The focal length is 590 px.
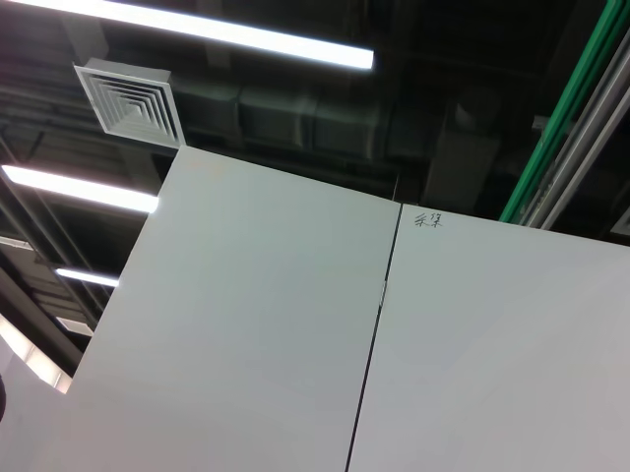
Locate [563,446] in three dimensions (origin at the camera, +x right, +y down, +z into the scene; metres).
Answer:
(0.316, 0.274, 0.786)

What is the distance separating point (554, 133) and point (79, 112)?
262.4cm

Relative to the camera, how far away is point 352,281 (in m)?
0.895

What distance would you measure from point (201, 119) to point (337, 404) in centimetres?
226.5

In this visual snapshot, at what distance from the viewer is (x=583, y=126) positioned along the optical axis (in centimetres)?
214.2

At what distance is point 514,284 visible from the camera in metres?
0.904

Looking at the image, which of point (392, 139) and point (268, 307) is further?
point (392, 139)

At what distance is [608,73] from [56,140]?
3.149 metres

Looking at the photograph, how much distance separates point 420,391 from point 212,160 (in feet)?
1.598

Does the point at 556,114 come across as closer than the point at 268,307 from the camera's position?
No

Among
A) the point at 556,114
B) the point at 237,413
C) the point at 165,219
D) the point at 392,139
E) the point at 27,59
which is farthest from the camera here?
the point at 27,59

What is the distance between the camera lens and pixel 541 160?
236.8 centimetres

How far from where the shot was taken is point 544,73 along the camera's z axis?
2.448m

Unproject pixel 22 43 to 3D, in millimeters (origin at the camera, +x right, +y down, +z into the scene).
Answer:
(-1562, -1014, 3138)

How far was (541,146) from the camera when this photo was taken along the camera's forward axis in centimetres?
232.3

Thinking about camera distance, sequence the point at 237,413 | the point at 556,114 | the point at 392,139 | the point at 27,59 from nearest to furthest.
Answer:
the point at 237,413
the point at 556,114
the point at 392,139
the point at 27,59

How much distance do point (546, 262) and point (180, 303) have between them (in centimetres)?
55.6

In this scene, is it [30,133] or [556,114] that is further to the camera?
[30,133]

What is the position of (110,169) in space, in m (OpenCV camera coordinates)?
(-1.364, -0.442, 3.883)

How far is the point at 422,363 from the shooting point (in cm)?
84.0

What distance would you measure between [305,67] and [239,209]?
74.80 inches

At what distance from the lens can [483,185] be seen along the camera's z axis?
281.6 centimetres

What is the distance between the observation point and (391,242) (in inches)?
36.61
